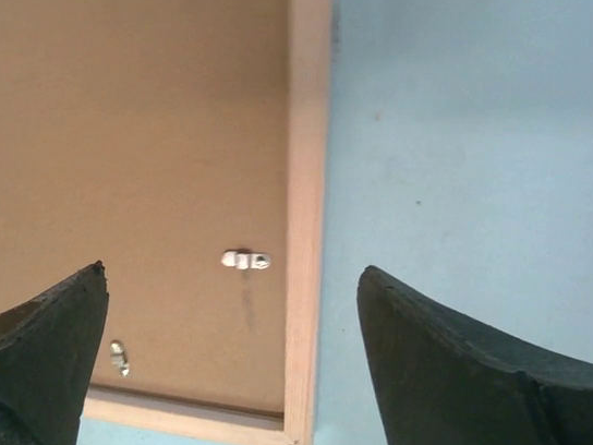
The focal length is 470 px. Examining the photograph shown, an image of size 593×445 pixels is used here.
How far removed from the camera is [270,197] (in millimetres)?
228

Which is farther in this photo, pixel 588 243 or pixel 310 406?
pixel 310 406

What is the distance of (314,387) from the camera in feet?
0.807

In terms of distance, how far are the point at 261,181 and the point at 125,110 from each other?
77 millimetres

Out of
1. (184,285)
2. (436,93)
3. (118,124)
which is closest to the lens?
(436,93)

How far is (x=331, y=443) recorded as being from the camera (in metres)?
0.266

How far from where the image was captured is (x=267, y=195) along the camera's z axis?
0.228 metres

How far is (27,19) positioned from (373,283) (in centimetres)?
21.3

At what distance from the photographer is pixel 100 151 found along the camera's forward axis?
23.4 cm

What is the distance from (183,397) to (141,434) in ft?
0.153

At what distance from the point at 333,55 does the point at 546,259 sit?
0.425 ft

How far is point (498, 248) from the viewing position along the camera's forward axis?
222 millimetres

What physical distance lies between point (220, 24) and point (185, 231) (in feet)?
0.335

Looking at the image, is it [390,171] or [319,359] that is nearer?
[390,171]

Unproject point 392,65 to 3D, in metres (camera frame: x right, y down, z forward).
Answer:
(0.040, -0.066, 0.205)

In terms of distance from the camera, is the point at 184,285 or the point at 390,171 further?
the point at 184,285

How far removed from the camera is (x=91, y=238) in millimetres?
250

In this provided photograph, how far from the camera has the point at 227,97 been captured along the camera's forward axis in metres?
0.218

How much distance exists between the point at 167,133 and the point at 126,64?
3.8 cm

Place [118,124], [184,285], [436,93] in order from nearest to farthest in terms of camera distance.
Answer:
[436,93] → [118,124] → [184,285]

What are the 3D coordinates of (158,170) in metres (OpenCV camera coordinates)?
(-0.071, -0.026, 0.233)

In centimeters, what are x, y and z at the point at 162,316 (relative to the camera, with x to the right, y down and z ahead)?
(-7.6, 5.3, 25.8)

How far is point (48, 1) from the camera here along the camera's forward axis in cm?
21.6
